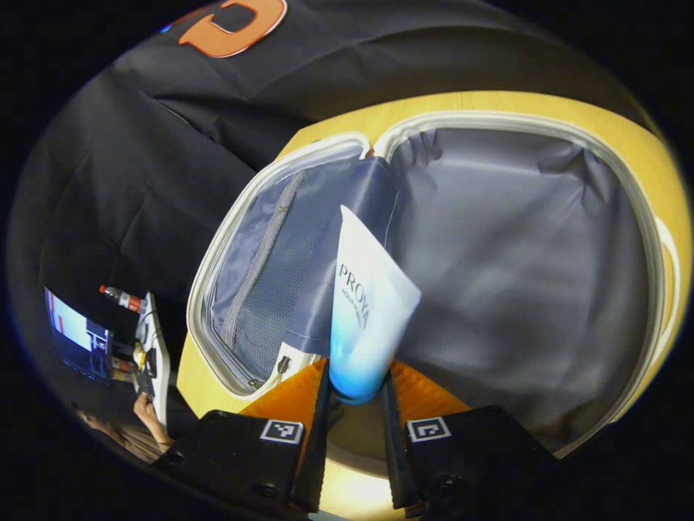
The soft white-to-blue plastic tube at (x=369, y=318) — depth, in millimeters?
84
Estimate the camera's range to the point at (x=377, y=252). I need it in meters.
0.082
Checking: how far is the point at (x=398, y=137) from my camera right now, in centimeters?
17.1
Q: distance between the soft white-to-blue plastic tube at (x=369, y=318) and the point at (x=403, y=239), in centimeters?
11.8
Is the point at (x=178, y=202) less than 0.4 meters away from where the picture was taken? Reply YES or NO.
NO
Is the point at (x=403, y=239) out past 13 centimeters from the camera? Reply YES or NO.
YES
